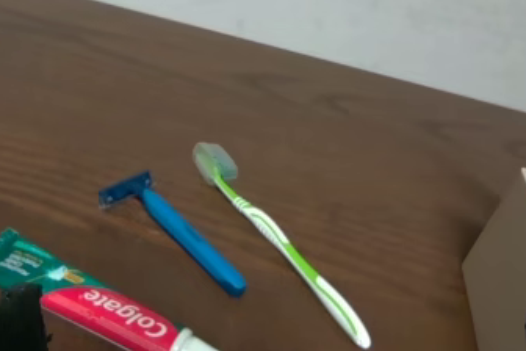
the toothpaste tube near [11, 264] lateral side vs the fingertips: left
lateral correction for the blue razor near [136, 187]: left
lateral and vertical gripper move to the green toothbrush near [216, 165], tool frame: 0.046 metres to the left, 0.122 metres down
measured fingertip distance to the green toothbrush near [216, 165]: 0.290 metres
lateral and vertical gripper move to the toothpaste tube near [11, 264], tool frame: 0.144 metres to the left, 0.115 metres down
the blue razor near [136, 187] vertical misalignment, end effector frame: 0.117 metres down
